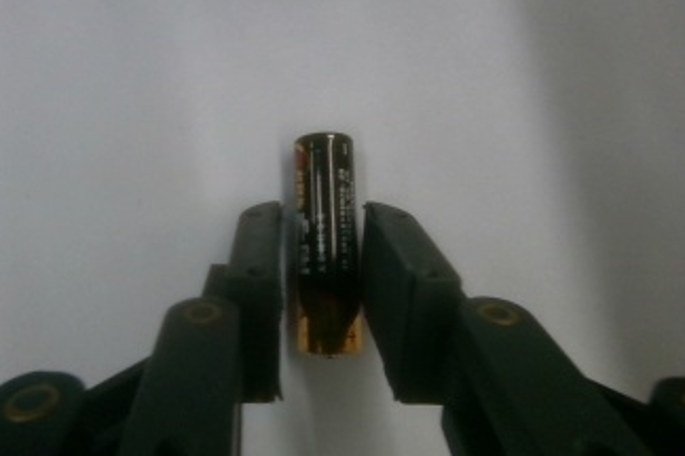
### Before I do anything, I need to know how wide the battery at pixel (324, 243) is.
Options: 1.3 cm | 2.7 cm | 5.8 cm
1.3 cm

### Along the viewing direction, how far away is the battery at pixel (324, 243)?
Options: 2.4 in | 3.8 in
3.8 in

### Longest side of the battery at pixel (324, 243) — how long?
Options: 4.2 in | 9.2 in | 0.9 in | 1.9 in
1.9 in

